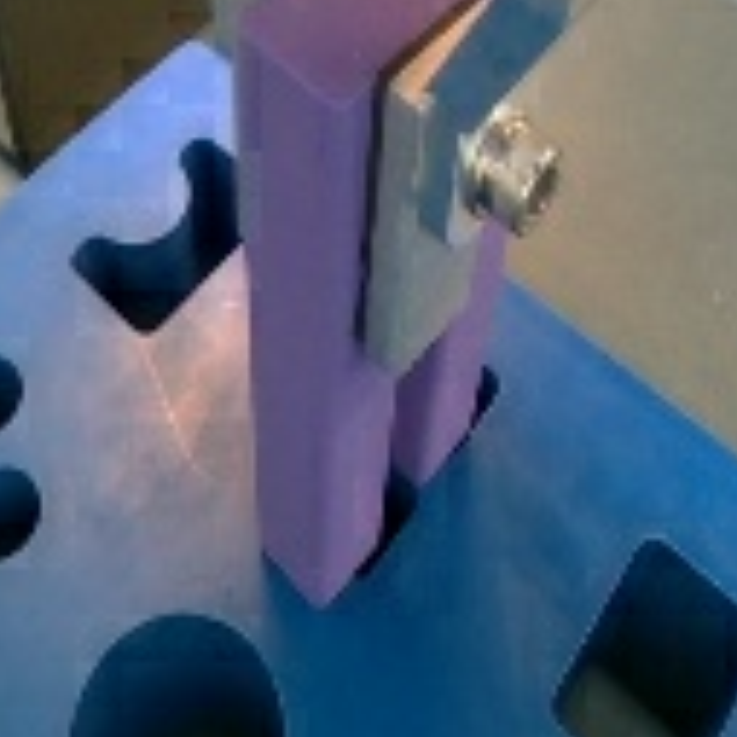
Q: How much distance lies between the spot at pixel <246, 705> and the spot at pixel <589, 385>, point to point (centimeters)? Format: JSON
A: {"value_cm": 10}
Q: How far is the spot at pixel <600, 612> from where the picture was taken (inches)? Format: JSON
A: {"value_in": 8}
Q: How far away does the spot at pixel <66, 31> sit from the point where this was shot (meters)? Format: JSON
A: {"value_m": 0.30}
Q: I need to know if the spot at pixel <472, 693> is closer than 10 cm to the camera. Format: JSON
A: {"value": false}
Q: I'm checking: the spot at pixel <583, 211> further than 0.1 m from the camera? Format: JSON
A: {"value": true}
